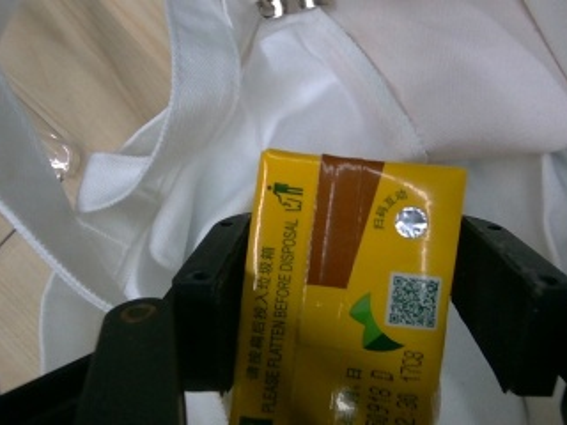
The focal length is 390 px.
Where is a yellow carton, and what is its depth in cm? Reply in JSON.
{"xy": [357, 218], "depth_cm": 7.9}
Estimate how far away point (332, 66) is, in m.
0.16
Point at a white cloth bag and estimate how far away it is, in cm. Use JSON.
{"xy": [426, 80], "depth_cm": 14.6}
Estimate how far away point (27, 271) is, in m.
0.18
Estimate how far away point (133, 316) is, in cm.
6.5
